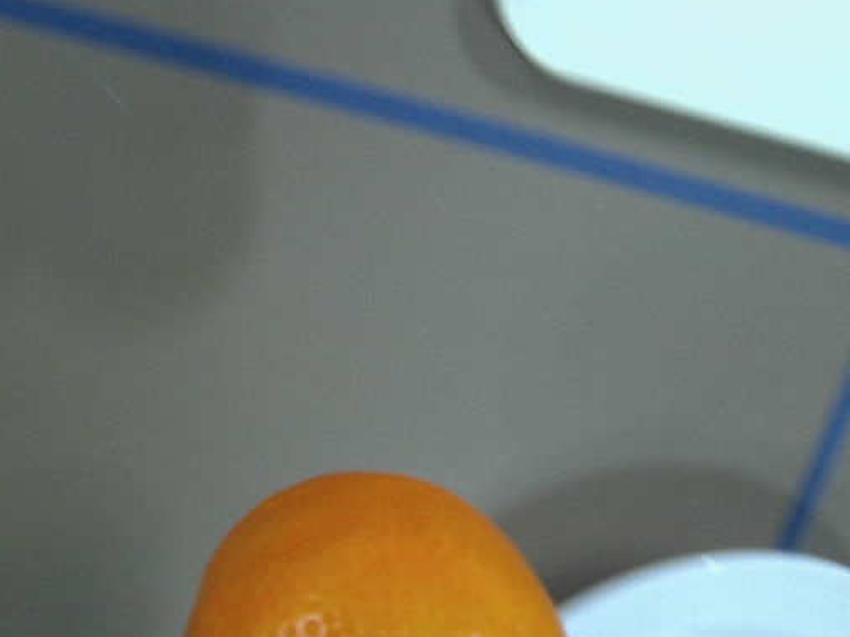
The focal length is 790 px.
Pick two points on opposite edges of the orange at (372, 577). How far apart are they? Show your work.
Real size ≈ 5.7 cm
Opposite edges: (205, 577), (536, 577)
Size in pixels = 536 - 205 = 331 px
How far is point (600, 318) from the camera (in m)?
0.279
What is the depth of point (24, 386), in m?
0.257
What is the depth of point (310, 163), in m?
0.256
